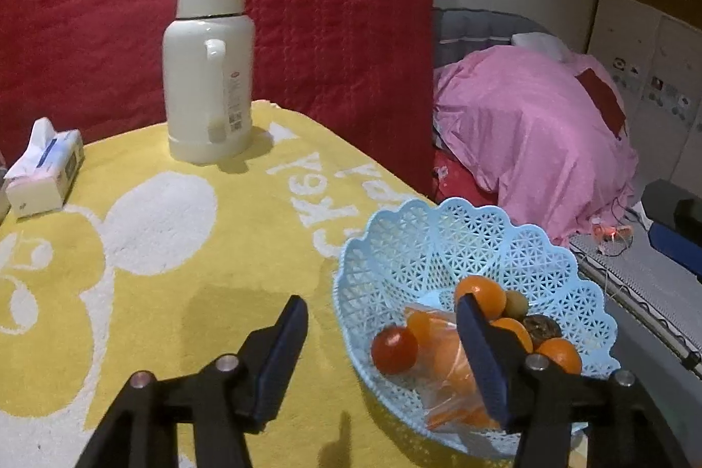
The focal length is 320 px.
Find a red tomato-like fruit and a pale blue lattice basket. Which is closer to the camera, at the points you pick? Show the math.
Red tomato-like fruit: at (394, 349), depth: about 16.5 cm
Pale blue lattice basket: at (421, 230), depth: about 26.8 cm
Depths: 16.5 < 26.8
Closer: red tomato-like fruit
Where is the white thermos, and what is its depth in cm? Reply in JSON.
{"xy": [208, 71], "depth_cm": 28.1}
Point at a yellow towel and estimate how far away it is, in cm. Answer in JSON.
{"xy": [155, 291], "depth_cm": 20.2}
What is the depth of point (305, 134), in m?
0.455
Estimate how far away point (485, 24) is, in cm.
145.6
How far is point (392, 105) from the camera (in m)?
1.101
